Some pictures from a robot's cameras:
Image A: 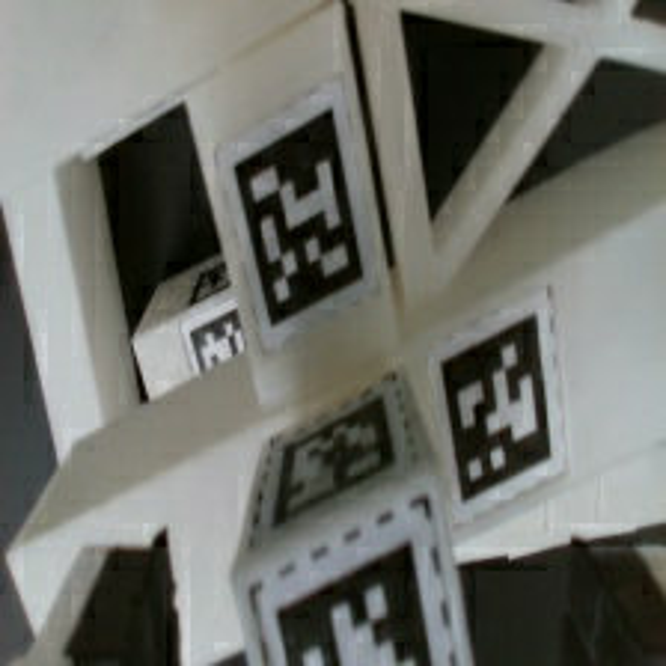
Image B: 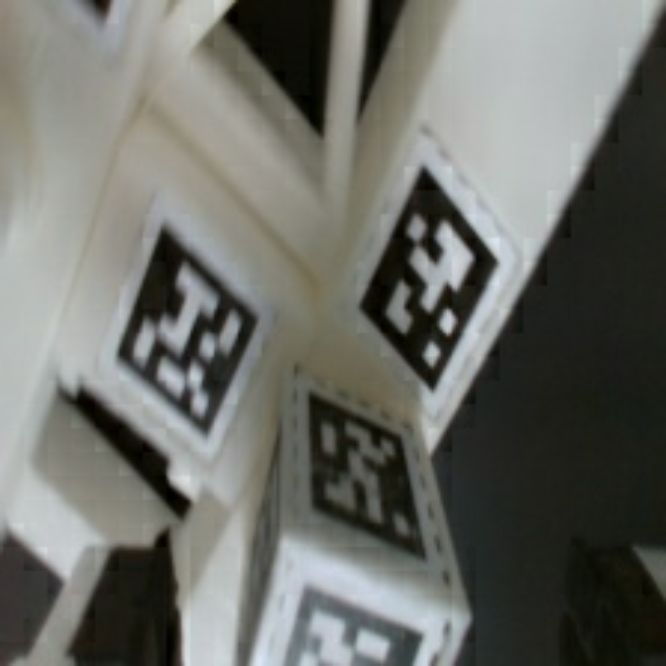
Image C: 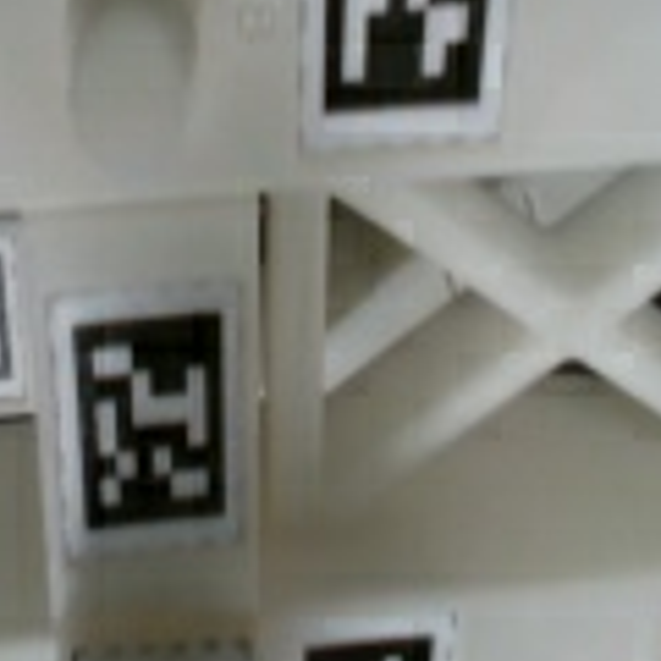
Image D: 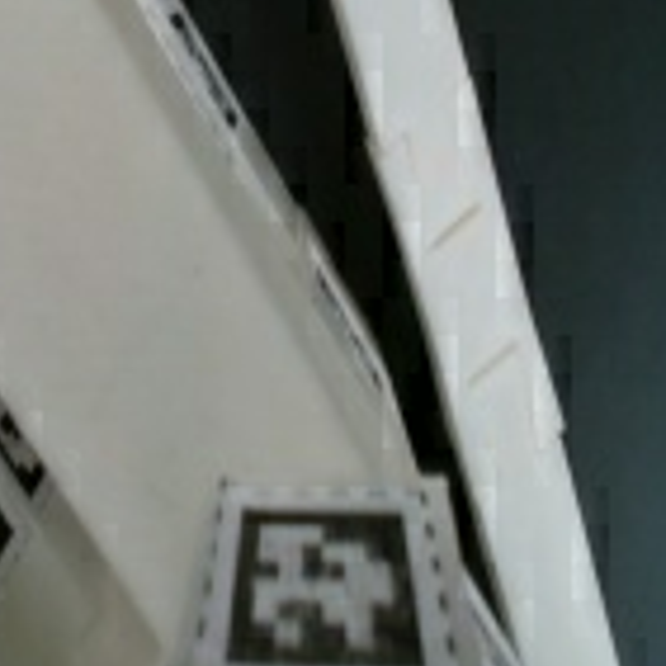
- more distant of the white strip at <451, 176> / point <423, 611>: white strip at <451, 176>
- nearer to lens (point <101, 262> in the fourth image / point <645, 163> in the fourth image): point <101, 262> in the fourth image
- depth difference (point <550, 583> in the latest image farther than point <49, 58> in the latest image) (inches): 3
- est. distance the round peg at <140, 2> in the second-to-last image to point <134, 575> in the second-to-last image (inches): 2
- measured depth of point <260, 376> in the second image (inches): 4
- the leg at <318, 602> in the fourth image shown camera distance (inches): 3
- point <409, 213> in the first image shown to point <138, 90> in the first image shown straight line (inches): 2
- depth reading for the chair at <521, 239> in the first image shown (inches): 4
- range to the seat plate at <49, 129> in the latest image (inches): 4
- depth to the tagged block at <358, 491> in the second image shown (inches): 3
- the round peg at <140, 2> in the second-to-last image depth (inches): 3
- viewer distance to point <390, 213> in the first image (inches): 4
